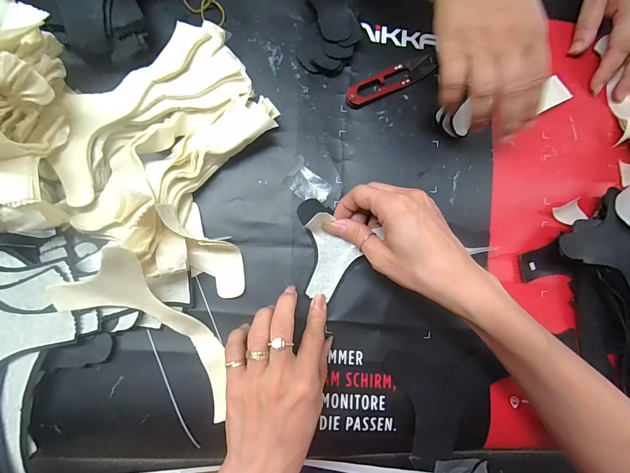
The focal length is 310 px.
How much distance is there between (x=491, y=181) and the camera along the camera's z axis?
317 mm

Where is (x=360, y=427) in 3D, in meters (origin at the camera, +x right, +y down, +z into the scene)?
(0.041, 0.170, 0.280)

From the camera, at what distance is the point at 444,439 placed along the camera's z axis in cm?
28.4

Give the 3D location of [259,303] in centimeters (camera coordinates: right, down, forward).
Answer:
(-5.1, 6.1, 28.5)

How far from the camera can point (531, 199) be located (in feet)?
1.058

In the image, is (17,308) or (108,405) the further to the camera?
(108,405)

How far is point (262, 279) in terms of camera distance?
0.288 m

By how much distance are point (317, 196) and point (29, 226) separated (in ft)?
0.751

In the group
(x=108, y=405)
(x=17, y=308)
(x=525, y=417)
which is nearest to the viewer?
(x=17, y=308)

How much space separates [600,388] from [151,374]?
1.146 ft

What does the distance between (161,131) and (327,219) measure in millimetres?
156

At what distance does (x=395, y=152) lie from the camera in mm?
308

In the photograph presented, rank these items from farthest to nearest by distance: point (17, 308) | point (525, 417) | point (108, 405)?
1. point (525, 417)
2. point (108, 405)
3. point (17, 308)

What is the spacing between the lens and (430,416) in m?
0.285

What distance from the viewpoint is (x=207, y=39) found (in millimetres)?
276

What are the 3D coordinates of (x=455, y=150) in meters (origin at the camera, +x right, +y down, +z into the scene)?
(0.142, -0.087, 0.317)

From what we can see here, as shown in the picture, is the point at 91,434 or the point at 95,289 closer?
the point at 95,289

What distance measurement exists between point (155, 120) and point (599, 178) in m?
0.442

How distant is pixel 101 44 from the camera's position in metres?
0.260

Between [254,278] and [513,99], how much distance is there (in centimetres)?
25.9

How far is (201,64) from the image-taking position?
272 millimetres

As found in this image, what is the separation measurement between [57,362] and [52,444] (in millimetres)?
65
